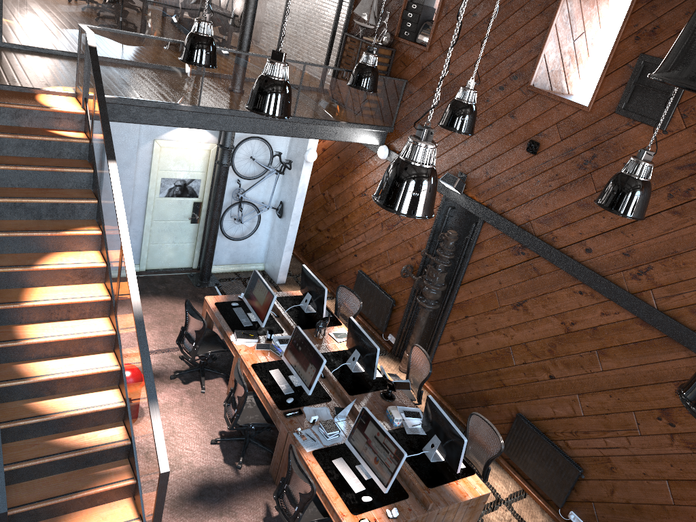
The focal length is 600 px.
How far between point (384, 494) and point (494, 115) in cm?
480

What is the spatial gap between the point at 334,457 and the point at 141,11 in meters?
6.54

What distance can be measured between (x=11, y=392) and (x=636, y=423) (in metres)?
6.09

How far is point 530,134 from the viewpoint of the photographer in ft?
23.9

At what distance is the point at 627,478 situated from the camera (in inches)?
255

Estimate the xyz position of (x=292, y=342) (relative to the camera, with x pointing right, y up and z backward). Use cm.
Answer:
(-66, -98, -718)

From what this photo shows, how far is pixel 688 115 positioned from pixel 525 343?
10.3 feet

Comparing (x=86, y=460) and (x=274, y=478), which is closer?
(x=86, y=460)

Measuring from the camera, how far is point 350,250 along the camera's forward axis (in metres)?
10.5

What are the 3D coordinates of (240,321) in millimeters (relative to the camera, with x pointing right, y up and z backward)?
(-1414, -795, -7961)

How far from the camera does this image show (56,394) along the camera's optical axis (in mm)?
5453

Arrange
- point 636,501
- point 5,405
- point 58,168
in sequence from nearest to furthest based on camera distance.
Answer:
point 5,405
point 58,168
point 636,501

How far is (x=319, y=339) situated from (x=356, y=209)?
2.98 metres

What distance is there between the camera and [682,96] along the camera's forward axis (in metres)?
5.84

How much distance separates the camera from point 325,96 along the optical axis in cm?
846

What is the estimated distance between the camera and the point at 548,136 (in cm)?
709

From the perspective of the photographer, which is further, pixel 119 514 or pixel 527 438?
pixel 527 438

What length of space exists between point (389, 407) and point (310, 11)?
6453 mm

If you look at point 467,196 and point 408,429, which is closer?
point 408,429

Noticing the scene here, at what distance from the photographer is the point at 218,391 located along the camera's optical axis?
7.76m

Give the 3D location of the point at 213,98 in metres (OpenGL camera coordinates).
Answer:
(-1.69, 2.06, -7.61)

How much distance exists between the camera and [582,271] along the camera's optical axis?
6.74 meters

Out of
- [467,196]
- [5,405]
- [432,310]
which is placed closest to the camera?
[5,405]
